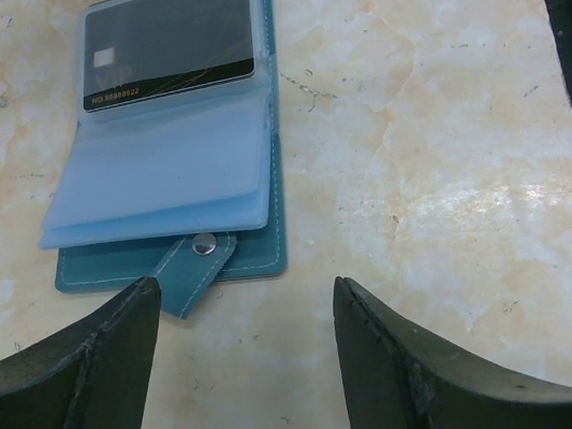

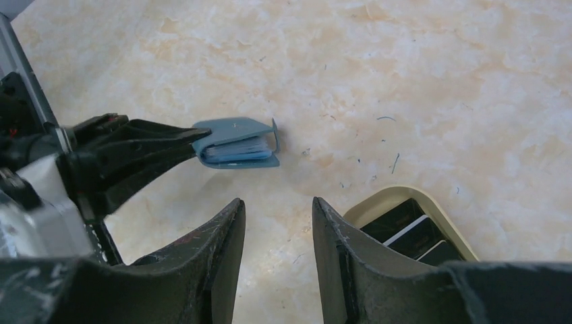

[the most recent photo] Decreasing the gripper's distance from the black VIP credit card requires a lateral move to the right.
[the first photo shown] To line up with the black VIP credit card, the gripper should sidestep left.
